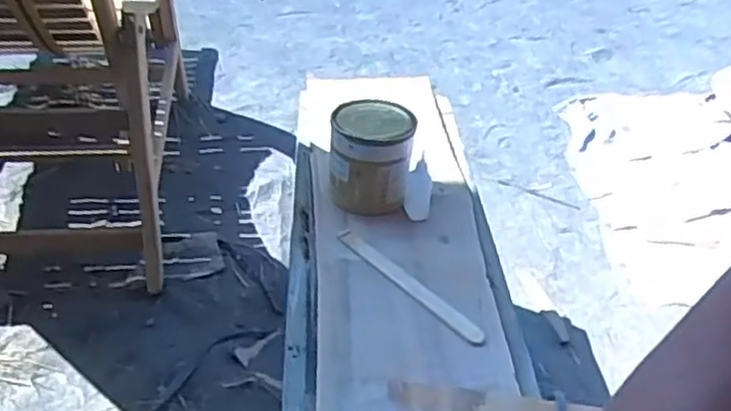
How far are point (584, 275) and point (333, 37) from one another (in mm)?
1011

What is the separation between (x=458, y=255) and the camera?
0.849 m

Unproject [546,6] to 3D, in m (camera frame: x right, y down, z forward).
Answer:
(0.555, -0.610, 2.237)

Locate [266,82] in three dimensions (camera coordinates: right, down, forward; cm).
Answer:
(-25.8, -32.0, 188.5)

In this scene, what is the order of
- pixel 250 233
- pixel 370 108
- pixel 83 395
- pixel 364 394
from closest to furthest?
1. pixel 364 394
2. pixel 370 108
3. pixel 83 395
4. pixel 250 233

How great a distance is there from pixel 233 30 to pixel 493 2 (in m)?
0.796

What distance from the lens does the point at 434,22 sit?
214.5cm

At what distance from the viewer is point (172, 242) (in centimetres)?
142.3

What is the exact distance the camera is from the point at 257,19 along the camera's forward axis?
7.002 ft

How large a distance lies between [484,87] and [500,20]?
401 mm

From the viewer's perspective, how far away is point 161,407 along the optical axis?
3.719ft

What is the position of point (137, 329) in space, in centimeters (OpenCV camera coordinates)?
(-39.9, 21.8, 126.9)

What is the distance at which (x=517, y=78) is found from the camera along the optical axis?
76.42 inches

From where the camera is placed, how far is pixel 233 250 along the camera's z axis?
1427mm

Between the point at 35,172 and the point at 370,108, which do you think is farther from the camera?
the point at 35,172

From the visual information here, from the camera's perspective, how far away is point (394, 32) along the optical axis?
209.7 cm

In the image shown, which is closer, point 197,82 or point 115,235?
point 115,235

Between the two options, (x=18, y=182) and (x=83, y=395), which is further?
(x=18, y=182)

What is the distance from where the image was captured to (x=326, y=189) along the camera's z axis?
915mm

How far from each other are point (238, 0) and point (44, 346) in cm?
131.8

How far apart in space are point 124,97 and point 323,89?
0.359m

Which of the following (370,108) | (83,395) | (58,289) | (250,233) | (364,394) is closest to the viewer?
(364,394)

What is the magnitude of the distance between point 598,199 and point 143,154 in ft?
3.123
